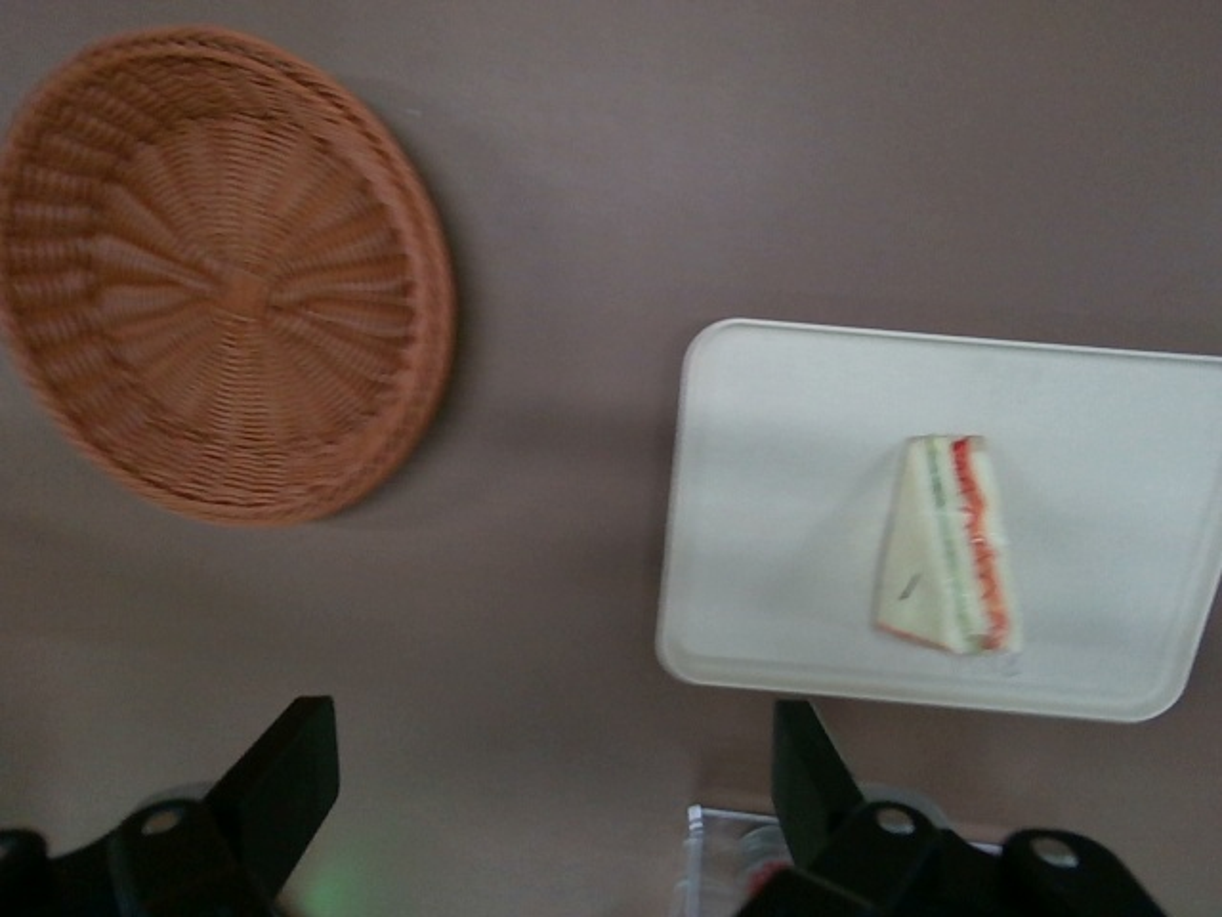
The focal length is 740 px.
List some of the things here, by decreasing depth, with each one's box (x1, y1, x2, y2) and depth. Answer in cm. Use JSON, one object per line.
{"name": "clear plastic container", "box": [672, 804, 790, 917], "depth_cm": 58.2}
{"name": "white rectangular tray", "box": [657, 319, 1222, 720], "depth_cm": 49.2}
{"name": "brown wicker basket", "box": [0, 27, 454, 523], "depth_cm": 48.4}

